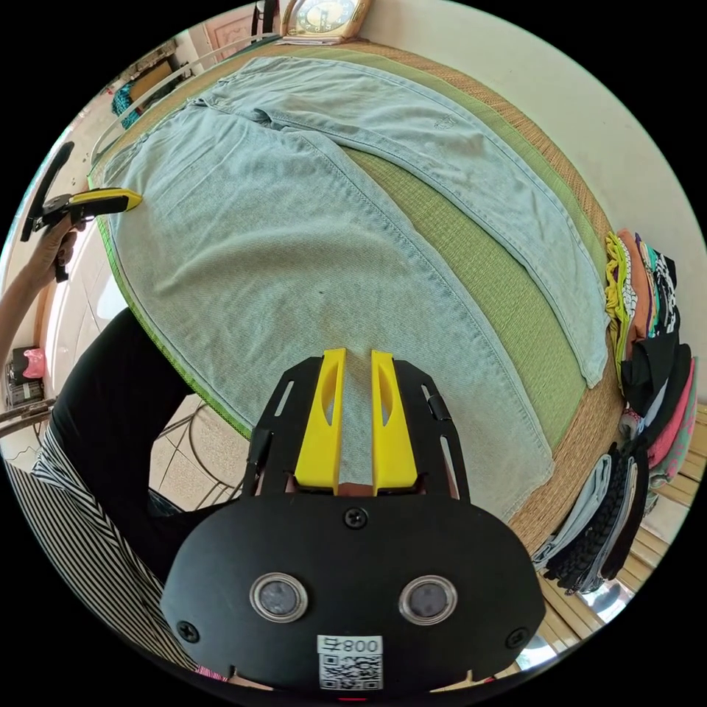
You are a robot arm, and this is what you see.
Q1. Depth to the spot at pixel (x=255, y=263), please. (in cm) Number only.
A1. 14.9

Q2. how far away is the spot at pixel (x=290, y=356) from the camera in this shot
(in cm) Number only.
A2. 15.7

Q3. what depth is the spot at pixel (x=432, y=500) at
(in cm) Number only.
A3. 4.7

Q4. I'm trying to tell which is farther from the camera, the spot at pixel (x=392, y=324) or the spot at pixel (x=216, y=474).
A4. spot at pixel (x=216, y=474)

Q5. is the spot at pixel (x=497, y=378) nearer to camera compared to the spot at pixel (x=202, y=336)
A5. no

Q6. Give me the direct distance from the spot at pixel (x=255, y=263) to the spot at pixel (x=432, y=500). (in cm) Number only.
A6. 18.8

